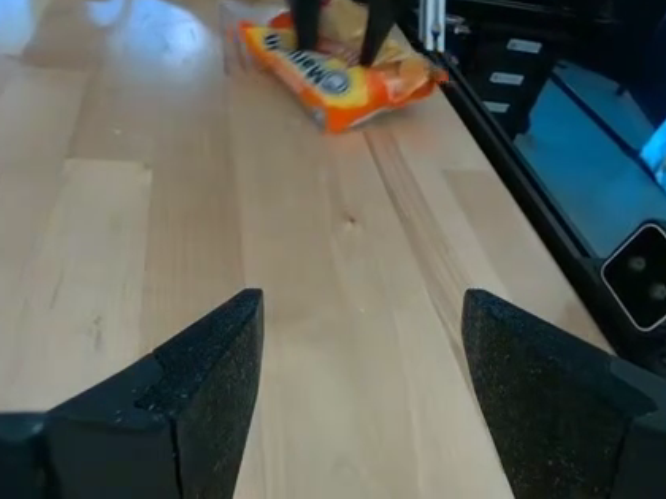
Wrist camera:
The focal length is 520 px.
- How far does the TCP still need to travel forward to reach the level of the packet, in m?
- About 0.274 m
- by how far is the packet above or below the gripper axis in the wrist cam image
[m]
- Up 0.015 m
